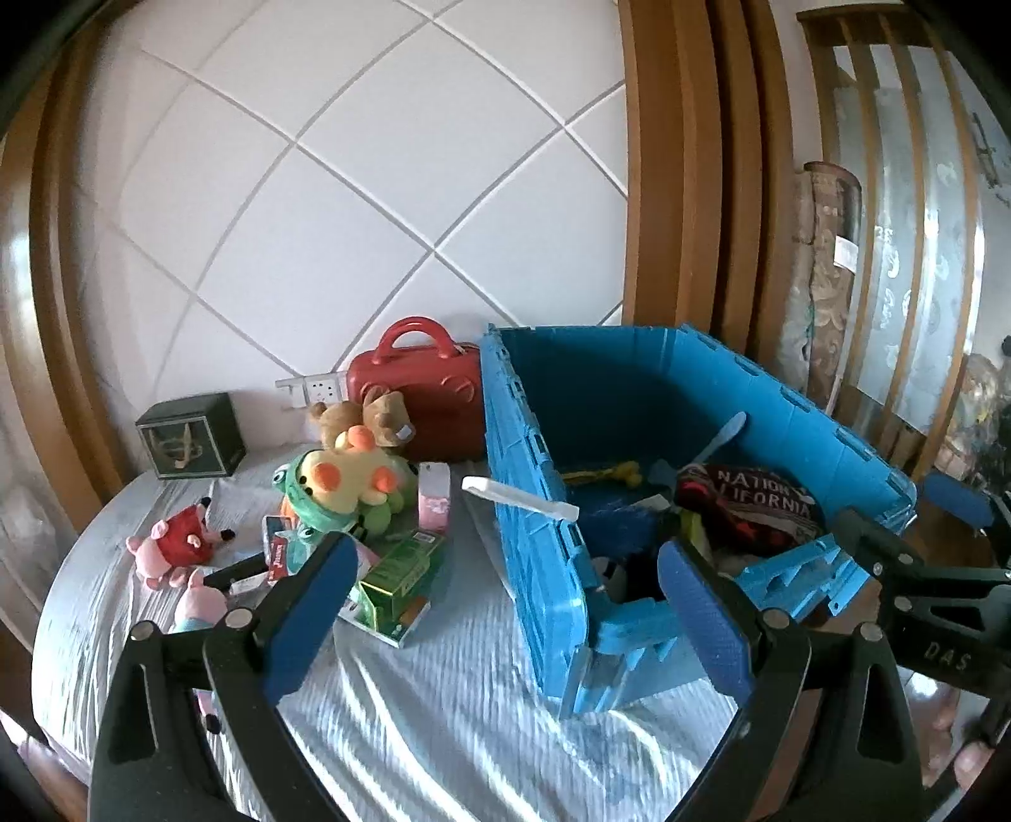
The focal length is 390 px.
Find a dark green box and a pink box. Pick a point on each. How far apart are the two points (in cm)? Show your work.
Dark green box: at (190, 437), depth ≈ 69.2 cm
Pink box: at (435, 495), depth ≈ 55.7 cm
Gap across the image ≈ 63.9 cm
Depth gap = 69.2 - 55.7 = 13.5 cm
Distance = √(gap across the image² + depth gap²) = √(63.9² + 13.5²) = 65.3 cm
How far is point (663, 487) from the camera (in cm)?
61.8
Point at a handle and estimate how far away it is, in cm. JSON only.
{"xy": [384, 346], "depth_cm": 72.0}
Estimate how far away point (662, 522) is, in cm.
34.3
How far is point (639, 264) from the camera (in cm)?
75.2
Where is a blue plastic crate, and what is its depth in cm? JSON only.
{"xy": [544, 557], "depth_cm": 25.0}
